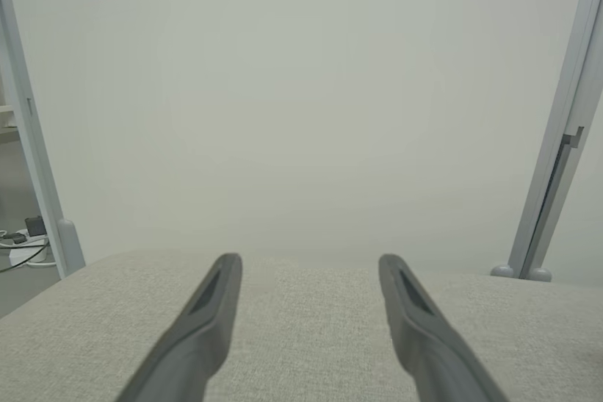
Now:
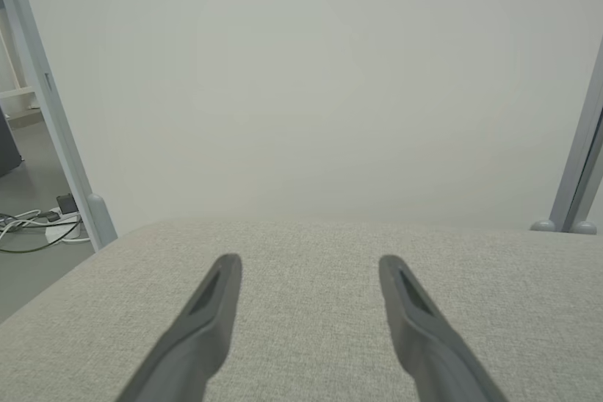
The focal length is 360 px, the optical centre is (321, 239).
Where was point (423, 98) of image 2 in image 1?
[392, 146]
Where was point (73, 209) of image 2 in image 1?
[41, 232]
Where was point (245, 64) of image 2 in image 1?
[227, 104]
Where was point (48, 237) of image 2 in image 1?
[12, 260]
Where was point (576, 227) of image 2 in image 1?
[532, 273]
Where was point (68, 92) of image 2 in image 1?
[49, 118]
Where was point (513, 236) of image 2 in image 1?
[468, 280]
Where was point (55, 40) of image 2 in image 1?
[41, 68]
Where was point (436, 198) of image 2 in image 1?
[403, 240]
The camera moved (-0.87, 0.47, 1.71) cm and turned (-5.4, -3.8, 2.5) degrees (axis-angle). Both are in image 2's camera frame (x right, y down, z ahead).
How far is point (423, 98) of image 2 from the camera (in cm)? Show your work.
In image 1: (392, 146)
Lens distortion: small
With the camera's turn undone = (392, 146) rotated by (5.4, 3.8, -2.5) degrees = (415, 103)
Shift in x = 415 − 423 = -8 px, too small to triangulate
Depth ≈ 58.0 cm
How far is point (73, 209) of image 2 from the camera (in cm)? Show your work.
In image 1: (41, 232)
Lens distortion: too large to triangulate
Depth ≈ 120.1 cm
